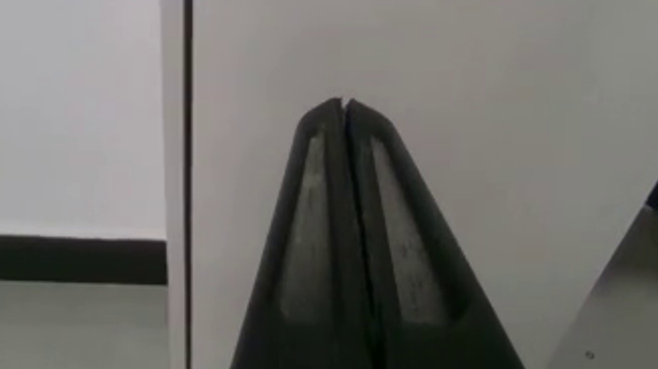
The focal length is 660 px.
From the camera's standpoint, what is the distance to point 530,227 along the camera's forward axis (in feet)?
1.075

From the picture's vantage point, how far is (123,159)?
0.591 meters

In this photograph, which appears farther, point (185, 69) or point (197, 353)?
point (197, 353)

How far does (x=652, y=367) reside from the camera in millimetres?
575

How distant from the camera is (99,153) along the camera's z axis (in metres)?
0.585

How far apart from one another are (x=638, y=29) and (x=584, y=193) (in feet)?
0.289

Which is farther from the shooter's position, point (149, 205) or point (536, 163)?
point (149, 205)

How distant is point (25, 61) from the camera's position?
517mm

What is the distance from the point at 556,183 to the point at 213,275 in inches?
6.53

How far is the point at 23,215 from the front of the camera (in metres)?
0.625

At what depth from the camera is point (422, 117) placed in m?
0.267

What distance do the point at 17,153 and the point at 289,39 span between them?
0.437 metres

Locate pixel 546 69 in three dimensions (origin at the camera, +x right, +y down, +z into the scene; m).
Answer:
(0.085, -0.046, 0.261)

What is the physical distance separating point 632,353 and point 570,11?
0.431 metres

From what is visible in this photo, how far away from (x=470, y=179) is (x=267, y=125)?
0.321ft

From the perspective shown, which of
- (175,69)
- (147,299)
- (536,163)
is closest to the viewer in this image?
(175,69)

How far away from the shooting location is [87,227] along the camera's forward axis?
0.641 m

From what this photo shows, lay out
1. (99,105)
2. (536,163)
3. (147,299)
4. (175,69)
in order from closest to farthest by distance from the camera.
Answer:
(175,69), (536,163), (99,105), (147,299)

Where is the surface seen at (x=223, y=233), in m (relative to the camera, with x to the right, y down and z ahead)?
(-0.048, 0.022, 0.295)

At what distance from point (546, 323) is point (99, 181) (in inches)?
16.26

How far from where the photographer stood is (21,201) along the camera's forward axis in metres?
0.612

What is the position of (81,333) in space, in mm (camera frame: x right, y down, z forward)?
(-244, 147, 639)

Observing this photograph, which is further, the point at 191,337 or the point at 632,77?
the point at 191,337
